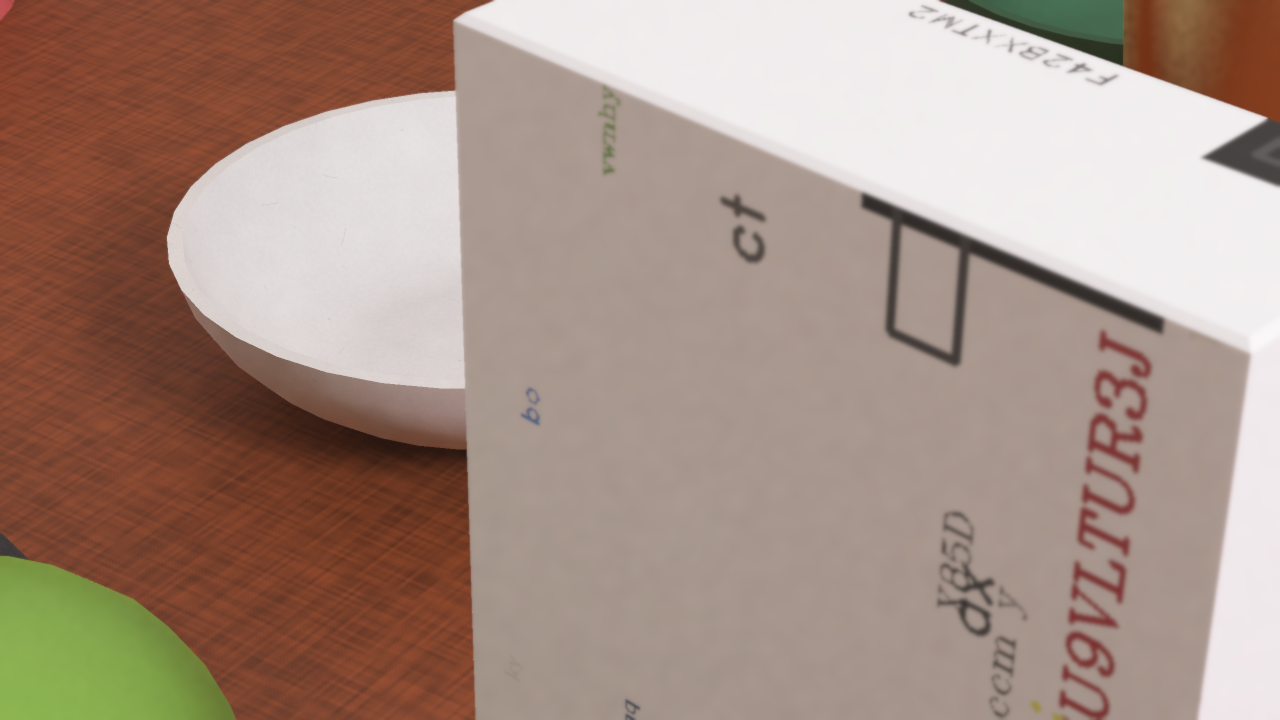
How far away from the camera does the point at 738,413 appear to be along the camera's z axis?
24.9cm

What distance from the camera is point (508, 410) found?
0.274 m

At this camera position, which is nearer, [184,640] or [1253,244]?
[1253,244]

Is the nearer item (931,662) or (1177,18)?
(931,662)

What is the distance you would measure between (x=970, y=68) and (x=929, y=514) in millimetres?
42

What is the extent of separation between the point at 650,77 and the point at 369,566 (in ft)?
0.832

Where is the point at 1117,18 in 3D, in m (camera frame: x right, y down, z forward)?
(0.123, -0.088, 0.687)

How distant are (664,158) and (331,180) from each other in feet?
1.096

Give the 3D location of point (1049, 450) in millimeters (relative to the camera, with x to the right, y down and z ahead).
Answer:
(34, 8, 223)

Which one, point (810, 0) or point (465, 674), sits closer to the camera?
point (810, 0)

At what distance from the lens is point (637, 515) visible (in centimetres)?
26.6

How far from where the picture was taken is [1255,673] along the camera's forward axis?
0.748ft

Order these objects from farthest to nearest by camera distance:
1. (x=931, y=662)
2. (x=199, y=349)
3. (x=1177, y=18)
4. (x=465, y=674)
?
(x=199, y=349)
(x=1177, y=18)
(x=465, y=674)
(x=931, y=662)

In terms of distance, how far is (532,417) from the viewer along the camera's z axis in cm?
27.2

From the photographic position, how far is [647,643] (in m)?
0.272

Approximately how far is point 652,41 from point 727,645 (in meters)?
0.060

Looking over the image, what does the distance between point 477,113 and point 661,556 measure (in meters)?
0.047

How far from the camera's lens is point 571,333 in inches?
10.31

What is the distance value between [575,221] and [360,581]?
0.773 feet

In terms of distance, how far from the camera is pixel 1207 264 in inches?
8.44

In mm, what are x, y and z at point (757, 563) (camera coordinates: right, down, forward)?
(11, 19, 255)

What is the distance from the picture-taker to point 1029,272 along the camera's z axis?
21.7 cm

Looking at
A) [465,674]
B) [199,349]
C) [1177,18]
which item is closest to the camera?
[465,674]
